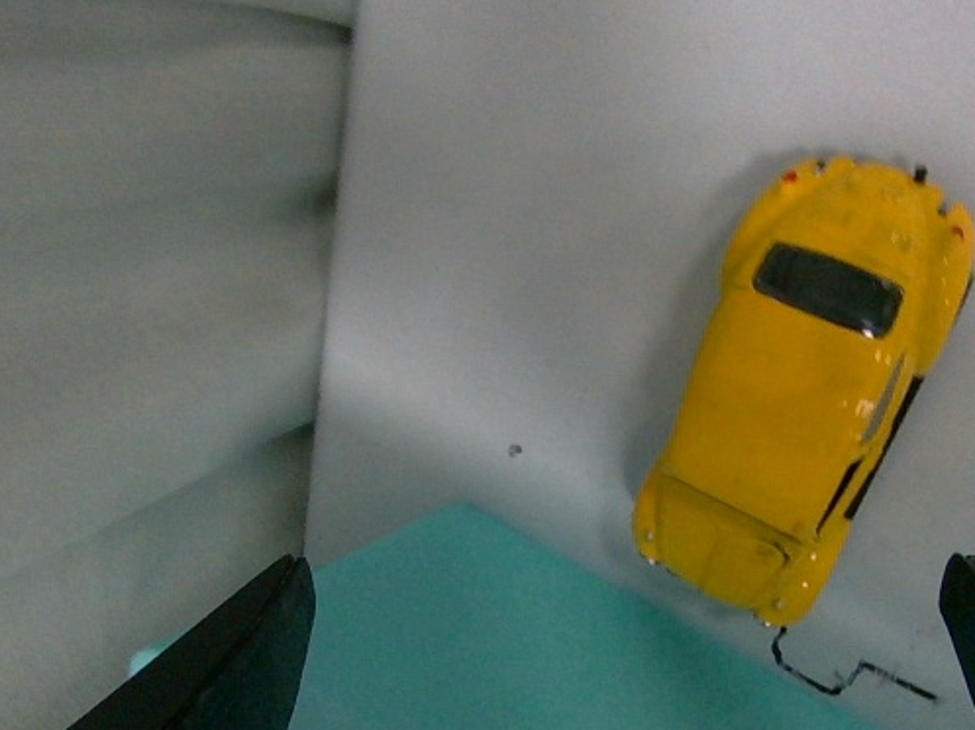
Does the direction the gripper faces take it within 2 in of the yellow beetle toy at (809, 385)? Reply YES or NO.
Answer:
YES
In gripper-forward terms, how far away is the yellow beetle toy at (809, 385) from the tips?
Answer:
48 mm
